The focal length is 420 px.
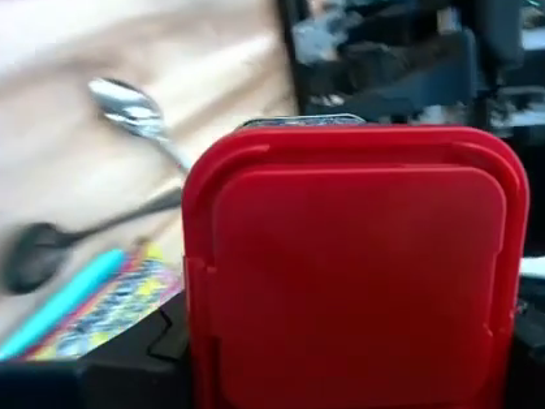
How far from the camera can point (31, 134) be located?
300 millimetres

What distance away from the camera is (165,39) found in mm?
402

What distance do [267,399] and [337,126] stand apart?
44 mm

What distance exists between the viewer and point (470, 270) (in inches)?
2.52

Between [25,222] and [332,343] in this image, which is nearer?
[332,343]

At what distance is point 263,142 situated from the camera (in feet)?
0.203

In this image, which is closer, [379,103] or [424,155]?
[424,155]

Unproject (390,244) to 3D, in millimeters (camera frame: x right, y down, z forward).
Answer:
(18, 6, 63)

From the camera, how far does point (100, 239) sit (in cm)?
35.4

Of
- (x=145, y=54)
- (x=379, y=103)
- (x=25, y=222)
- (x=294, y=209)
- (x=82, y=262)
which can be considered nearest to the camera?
(x=294, y=209)

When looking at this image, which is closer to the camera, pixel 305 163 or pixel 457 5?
pixel 305 163

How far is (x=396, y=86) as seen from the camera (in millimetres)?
179

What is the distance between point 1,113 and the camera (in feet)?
0.923

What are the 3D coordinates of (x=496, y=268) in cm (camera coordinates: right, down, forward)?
(3.5, 1.0, 6.4)

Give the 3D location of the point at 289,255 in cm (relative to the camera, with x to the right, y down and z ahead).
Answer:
(0.3, 0.8, 6.3)

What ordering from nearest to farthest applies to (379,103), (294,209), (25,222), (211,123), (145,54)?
(294,209) < (379,103) < (25,222) < (145,54) < (211,123)

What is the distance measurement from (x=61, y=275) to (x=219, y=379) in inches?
11.80

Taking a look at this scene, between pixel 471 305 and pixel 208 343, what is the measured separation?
0.042 meters

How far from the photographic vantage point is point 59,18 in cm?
31.0

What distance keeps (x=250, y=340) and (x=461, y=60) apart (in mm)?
161

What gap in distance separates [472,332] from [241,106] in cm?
47.6

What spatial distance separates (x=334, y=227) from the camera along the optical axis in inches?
2.44

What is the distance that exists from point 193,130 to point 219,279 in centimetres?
39.8
